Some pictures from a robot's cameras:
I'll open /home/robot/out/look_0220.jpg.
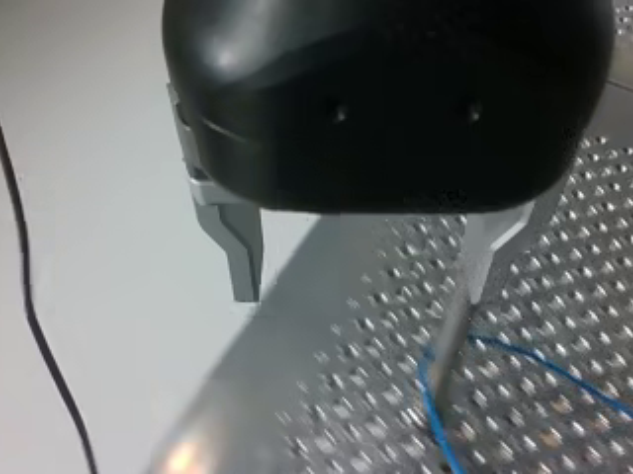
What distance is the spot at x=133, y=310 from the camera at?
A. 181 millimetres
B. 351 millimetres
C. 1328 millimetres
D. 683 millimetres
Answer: B.
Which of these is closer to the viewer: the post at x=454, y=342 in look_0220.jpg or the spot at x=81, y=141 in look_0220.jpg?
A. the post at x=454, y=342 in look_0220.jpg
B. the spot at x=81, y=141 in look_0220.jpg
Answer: A.
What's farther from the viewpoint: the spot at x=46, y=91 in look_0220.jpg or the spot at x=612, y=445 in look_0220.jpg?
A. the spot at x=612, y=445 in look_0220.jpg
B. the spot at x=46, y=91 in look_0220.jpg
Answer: B.
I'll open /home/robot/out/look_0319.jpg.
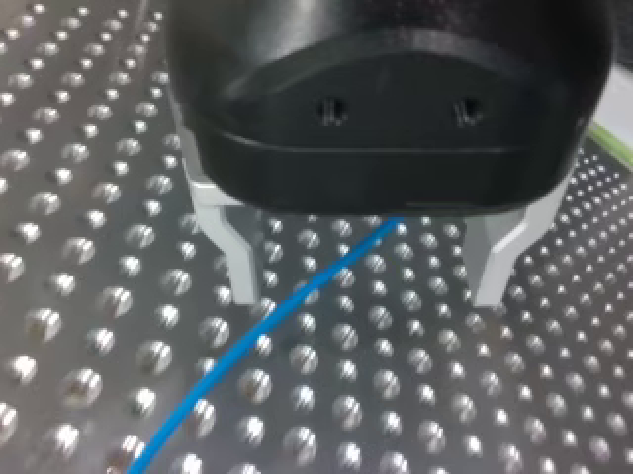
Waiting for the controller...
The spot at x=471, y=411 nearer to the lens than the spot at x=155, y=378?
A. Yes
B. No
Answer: B.
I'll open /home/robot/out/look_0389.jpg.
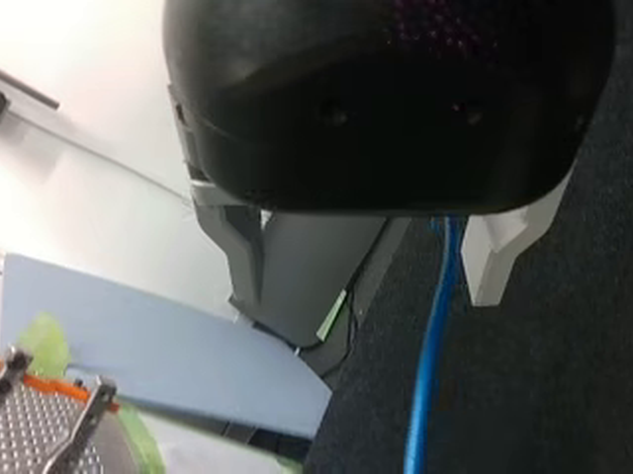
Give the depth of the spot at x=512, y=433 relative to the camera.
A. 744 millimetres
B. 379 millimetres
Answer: A.
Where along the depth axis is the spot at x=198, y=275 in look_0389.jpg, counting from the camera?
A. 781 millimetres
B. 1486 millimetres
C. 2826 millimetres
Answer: B.
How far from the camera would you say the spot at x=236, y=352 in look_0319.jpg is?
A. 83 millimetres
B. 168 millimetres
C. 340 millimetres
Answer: B.
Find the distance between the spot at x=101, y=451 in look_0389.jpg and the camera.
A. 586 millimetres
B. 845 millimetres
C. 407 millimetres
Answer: A.
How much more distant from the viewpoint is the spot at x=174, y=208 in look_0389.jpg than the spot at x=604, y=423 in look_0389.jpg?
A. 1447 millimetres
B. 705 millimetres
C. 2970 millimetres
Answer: B.
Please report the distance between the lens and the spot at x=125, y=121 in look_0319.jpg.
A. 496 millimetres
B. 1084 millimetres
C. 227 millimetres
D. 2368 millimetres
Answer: C.
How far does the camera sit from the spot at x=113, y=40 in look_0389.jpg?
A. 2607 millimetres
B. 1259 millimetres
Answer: B.
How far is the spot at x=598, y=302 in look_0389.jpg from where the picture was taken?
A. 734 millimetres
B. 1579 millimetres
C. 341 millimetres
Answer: A.
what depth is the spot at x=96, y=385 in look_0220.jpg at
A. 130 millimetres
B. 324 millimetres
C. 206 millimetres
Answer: B.
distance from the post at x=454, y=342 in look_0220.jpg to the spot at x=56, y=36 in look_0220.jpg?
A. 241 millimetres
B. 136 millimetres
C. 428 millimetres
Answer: C.
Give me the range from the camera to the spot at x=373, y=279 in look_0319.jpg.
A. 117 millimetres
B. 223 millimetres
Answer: B.
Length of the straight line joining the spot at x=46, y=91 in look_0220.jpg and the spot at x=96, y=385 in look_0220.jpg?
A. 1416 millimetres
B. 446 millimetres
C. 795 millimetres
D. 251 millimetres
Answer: D.
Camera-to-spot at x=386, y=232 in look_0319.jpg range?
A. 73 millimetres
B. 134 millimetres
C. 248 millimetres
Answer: C.
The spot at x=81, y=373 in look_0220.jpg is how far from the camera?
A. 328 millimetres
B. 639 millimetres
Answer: A.
